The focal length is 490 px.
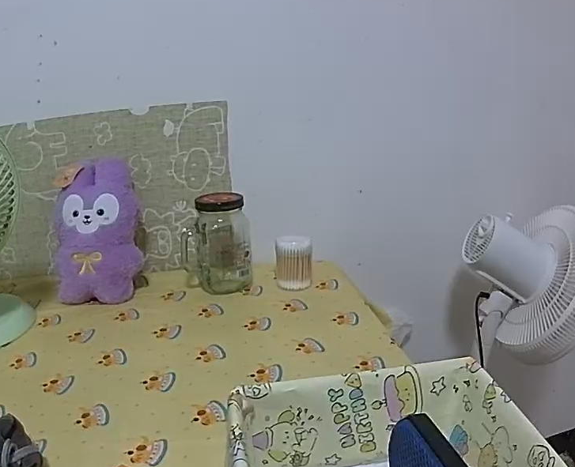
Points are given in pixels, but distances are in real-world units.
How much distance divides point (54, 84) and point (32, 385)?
47.9 cm

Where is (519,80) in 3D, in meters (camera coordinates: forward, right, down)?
(0.876, 0.478, -0.310)

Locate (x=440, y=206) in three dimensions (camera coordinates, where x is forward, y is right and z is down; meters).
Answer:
(0.909, 0.297, -0.055)

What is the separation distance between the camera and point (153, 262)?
2.675 feet

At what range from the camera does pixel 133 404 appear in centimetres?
45.8

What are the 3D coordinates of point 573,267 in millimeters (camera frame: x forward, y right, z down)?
(714, 485, 43)

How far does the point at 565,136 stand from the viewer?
0.93 meters

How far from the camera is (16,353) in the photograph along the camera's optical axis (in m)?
0.54

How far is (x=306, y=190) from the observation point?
840 millimetres

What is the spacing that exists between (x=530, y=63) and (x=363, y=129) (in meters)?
0.41

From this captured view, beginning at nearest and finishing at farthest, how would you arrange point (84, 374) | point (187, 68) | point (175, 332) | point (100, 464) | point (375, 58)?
point (100, 464)
point (84, 374)
point (175, 332)
point (187, 68)
point (375, 58)

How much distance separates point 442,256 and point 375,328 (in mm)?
385

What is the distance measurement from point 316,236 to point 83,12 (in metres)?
0.55

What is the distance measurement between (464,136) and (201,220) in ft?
1.73

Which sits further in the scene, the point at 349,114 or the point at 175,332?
the point at 349,114

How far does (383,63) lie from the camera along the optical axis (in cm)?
81.0

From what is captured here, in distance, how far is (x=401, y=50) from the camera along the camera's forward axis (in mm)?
811

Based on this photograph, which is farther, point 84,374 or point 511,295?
point 511,295

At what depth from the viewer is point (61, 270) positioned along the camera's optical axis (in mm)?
682

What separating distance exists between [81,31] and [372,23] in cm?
48.3

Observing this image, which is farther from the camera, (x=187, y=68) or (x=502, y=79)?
(x=502, y=79)

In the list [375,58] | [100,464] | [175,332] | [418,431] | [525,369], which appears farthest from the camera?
[525,369]

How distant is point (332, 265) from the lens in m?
0.84
